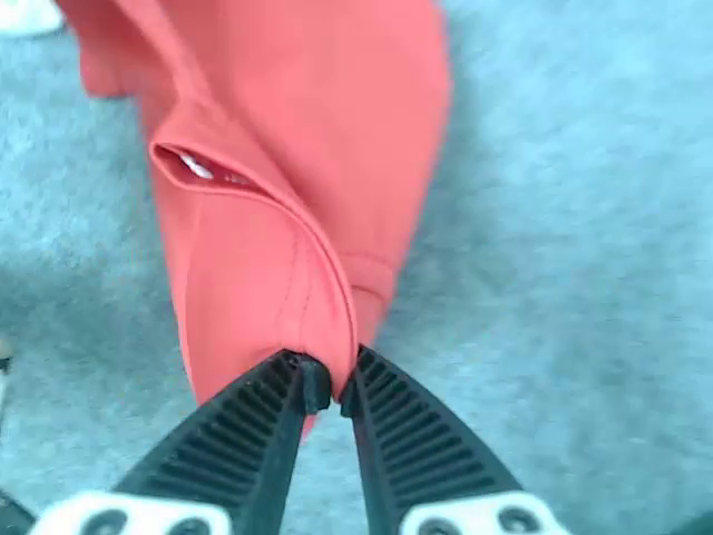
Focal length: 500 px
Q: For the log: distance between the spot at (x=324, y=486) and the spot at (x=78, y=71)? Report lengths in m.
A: 0.251 meters
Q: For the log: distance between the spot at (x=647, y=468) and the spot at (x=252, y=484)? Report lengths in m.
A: 0.295 meters
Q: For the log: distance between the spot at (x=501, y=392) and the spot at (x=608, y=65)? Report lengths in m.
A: 0.186 meters
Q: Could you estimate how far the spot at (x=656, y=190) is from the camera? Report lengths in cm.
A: 27.7 centimeters
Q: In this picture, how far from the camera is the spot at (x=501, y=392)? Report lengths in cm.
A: 28.5 centimeters
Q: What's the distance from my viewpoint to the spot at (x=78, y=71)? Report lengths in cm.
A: 24.6 centimeters
